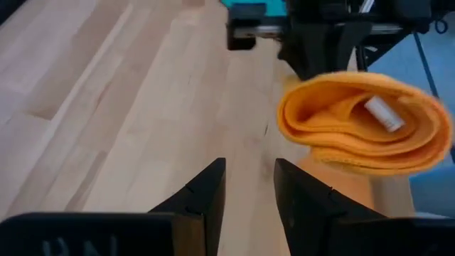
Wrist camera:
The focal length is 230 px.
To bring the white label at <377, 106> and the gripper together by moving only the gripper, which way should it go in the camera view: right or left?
right

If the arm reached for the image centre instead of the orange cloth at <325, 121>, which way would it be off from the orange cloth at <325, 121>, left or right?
left

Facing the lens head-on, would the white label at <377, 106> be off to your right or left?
left

